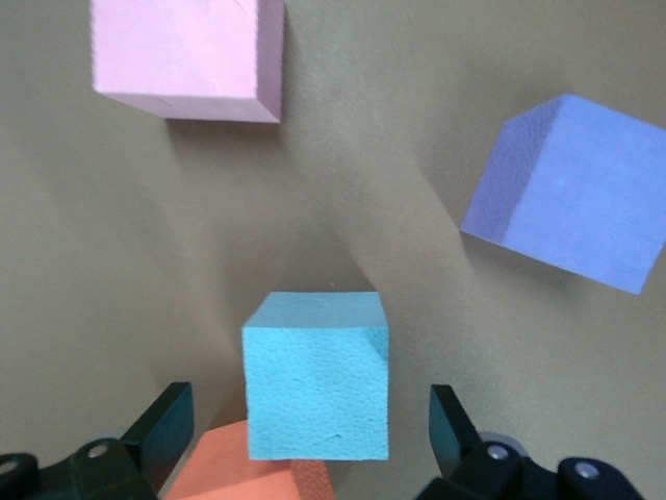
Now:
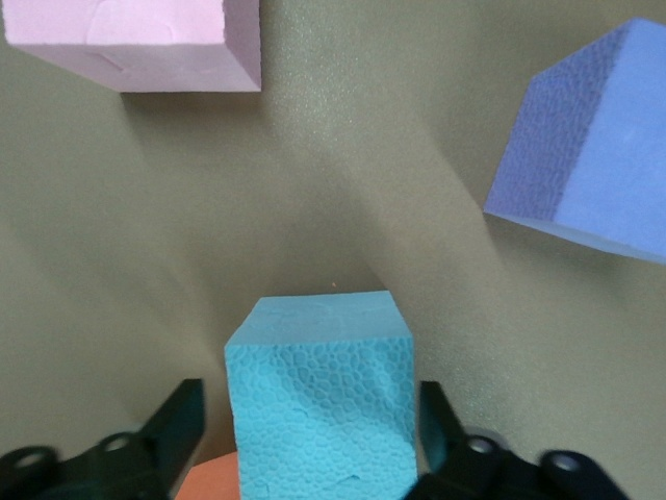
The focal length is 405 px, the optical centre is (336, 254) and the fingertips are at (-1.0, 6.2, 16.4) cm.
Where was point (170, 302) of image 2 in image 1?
[196, 291]
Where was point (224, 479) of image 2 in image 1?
[234, 440]
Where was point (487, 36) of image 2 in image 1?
[469, 86]
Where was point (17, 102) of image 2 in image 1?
[82, 123]
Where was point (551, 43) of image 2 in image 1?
[521, 93]
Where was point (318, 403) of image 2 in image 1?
[313, 375]
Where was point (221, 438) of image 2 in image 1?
[233, 406]
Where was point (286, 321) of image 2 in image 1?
[291, 311]
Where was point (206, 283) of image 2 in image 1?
[227, 277]
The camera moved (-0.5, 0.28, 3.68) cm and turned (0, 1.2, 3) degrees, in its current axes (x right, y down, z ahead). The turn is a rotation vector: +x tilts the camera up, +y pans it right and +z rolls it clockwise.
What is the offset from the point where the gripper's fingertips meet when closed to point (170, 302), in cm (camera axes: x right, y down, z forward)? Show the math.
In image 1: (196, 291)
Lens distortion: small
With the camera's turn undone = (196, 291) rotated by (0, -1.2, -3) degrees = (189, 299)
Disparity in x = 189 - 170 = 19 px
Pixels from centre = 189 - 336 = -147 px
Depth = (focal length * move right - pixels from centre * move ahead) / disparity = (405 * (-0.5) - (-147) * 3.68) / 19 = (-202.5 - (-540.96)) / 19 = 338.46 / 19 = 17.8 cm
Right of the camera = (x - centre x) * depth / focal length = (170 - 336) * 17.8 / 405 = -7.3 cm
Down from the camera = (y - centre y) * depth / focal length = (302 - 254) * 17.8 / 405 = 2.1 cm
From the fingertips = (right, down, depth) - fingertips = (-7.3, 2.1, 17.8) - (-1.0, 6.2, 16.4) = (-6.3, -4.1, 1.4) cm
Between the fingers? no
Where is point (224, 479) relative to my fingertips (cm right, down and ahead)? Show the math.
In image 1: (234, 440)
Lens distortion: small
With the camera's turn undone = (234, 440) rotated by (0, -1.2, -3) degrees = (235, 446)
Disparity in y = 446 - 479 = -33 px
Pixels from centre = 446 - 254 = 192 px
Depth = (focal length * move down - pixels from centre * move ahead) / disparity = (405 * 0.28 - 192 * 3.68) / (-33) = (113.4 - 706.56) / (-33) = -593.16 / (-33) = 18.0 cm
Right of the camera = (x - centre x) * depth / focal length = (224 - 336) * 18.0 / 405 = -5.0 cm
Down from the camera = (y - centre y) * depth / focal length = (479 - 254) * 18.0 / 405 = 10.0 cm
From the fingertips = (right, down, depth) - fingertips = (-5.0, 10.0, 18.0) - (-1.0, 6.2, 16.4) = (-4.0, 3.8, 1.6) cm
Between the fingers? no
